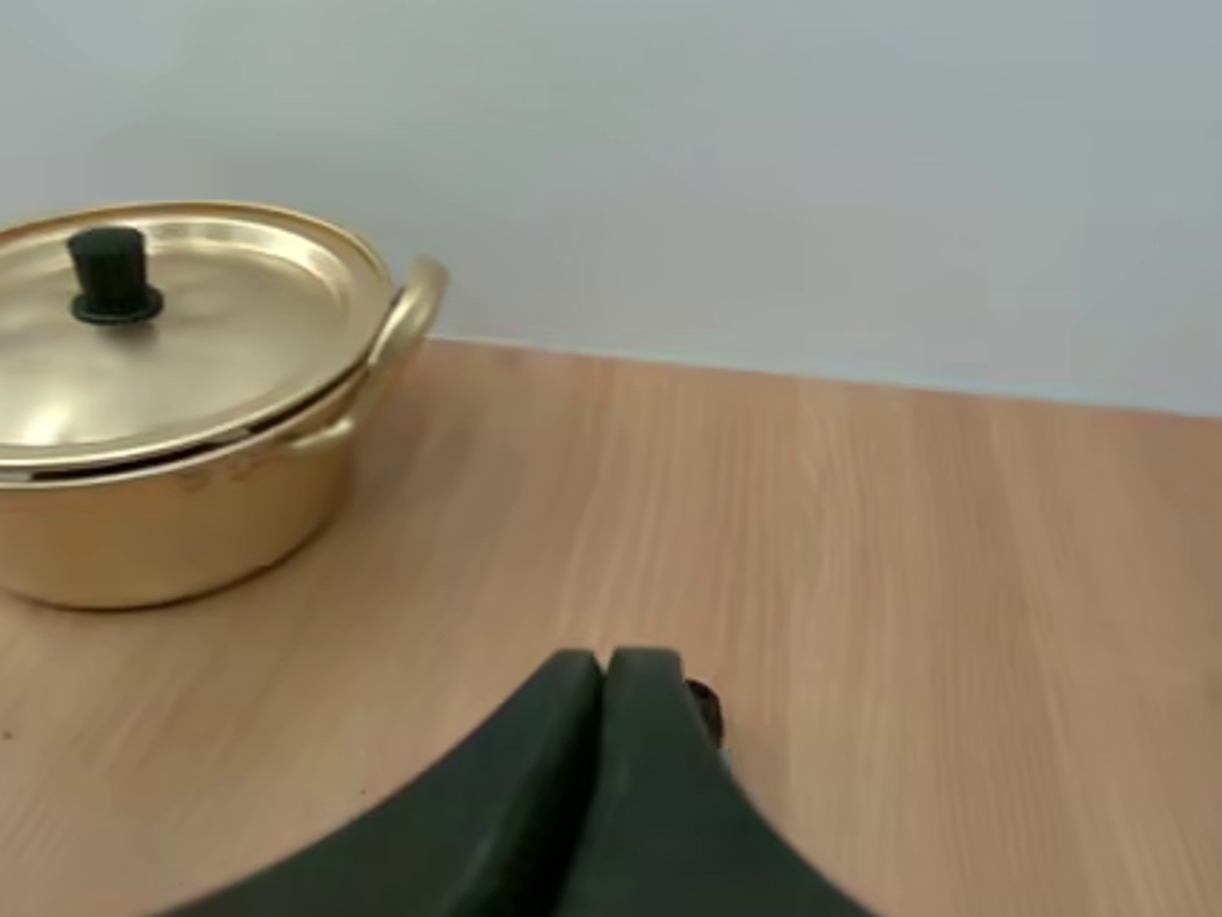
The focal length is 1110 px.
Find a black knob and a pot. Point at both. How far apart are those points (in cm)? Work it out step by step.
Black knob: at (118, 295), depth: about 34.5 cm
Pot: at (124, 395), depth: about 31.5 cm
Difference across the image: about 3.6 cm
Depth difference = 34.5 - 31.5 = 3.0 cm
Distance = sqrt(difference across the image^2 + depth difference^2) = sqrt(3.6^2 + 3.0^2) = 4.7 cm
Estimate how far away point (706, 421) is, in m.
0.444
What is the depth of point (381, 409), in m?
0.430
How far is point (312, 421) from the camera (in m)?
0.337
